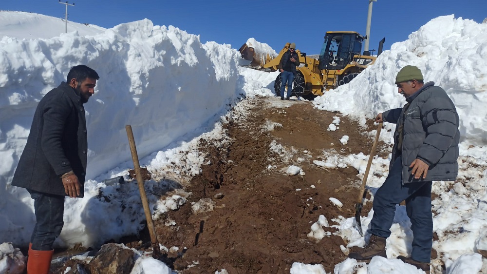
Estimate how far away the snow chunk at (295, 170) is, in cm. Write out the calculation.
Opposite edges: (286, 172), (301, 168)
True size ≈ 29.1 cm
Size in pixels = √((301 − 286)² + (172 − 168)²) = 16 px
Focal length ≈ 290 px
Depth = focal length × true size ÷ size in pixels = 290 × 29.1 ÷ 16 = 527.4 cm
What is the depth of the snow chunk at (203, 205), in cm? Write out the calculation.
Opposite edges: (191, 207), (215, 203)
True size ≈ 35.9 cm
Size in pixels = √((215 − 191)² + (207 − 203)²) = 24 px
Depth = focal length × true size ÷ size in pixels = 290 × 35.9 ÷ 24 = 433.8 cm
